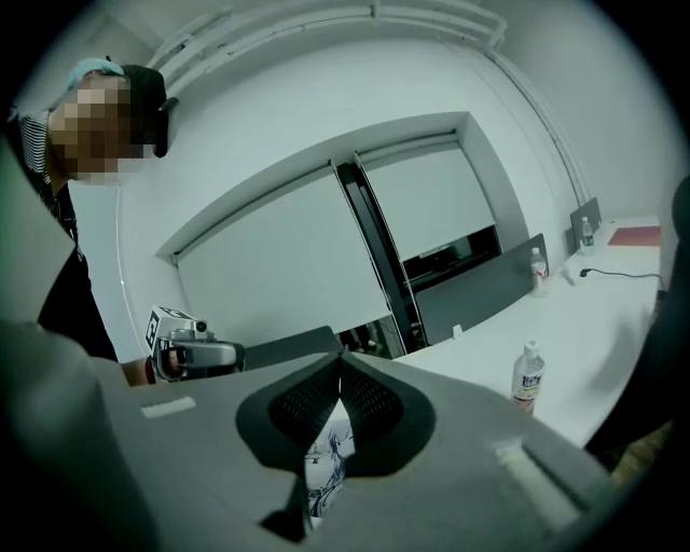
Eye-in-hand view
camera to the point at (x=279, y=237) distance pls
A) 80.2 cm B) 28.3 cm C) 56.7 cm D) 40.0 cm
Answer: A)
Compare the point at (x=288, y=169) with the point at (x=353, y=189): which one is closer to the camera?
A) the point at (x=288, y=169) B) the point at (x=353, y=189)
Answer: A)
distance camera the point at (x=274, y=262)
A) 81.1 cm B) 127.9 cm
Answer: A)
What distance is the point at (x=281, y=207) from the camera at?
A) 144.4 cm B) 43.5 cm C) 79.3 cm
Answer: C)
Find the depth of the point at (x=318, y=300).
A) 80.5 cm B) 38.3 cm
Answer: A)
